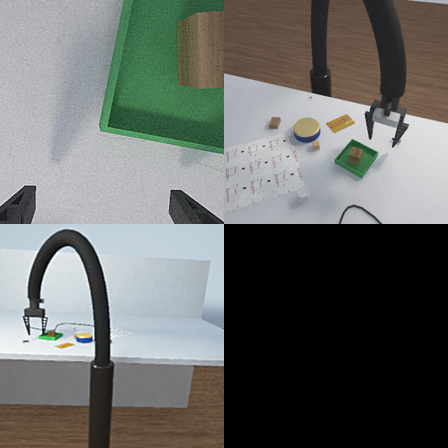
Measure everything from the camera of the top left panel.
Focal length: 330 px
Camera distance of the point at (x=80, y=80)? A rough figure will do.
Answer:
0.17 metres.
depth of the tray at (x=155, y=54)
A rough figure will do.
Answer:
0.17 metres.
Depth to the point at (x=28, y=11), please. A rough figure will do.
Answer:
0.17 metres.
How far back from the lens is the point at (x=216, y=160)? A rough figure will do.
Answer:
0.19 metres.
